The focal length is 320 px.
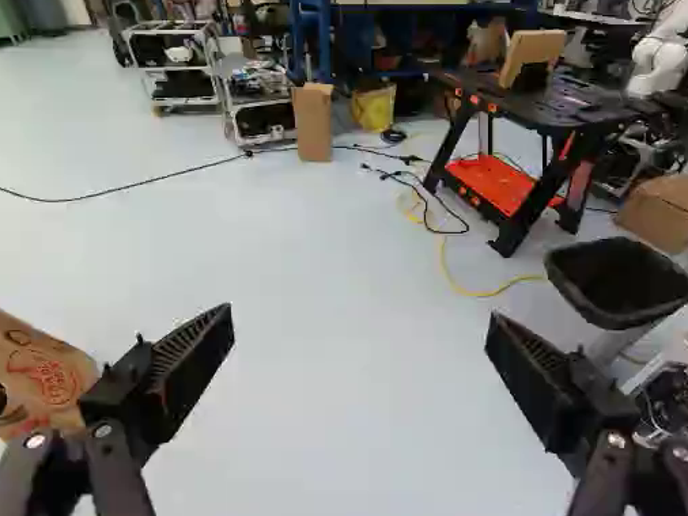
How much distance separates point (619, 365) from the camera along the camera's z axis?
107.2 centimetres

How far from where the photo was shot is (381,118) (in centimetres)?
259.8

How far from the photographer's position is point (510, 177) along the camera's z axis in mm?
1571

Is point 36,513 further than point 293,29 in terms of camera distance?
No

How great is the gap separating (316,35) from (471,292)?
7.838 feet

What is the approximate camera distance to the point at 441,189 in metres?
1.961

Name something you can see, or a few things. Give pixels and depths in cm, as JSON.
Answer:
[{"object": "black folding workbench", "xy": [540, 107], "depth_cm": 124.3}, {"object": "crumpled bag", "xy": [37, 379], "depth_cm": 88.0}, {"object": "yellow bucket", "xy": [374, 105], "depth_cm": 251.0}, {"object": "cardboard box", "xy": [313, 124], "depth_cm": 213.0}]

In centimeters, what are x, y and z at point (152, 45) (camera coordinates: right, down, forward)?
(-155.0, -173.2, 261.3)

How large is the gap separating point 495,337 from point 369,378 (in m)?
0.989

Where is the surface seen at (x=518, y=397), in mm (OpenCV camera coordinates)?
(80, 63, 147)

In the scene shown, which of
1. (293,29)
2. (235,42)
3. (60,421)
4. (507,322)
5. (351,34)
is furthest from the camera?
(235,42)

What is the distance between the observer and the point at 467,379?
107.5 centimetres

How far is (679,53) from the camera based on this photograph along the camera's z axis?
143.8cm

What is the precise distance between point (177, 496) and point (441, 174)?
1.675 metres

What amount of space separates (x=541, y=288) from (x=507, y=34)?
2124 millimetres

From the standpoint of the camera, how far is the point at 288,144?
2.472m

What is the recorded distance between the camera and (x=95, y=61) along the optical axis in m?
4.370

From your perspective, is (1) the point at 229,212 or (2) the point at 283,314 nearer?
(2) the point at 283,314
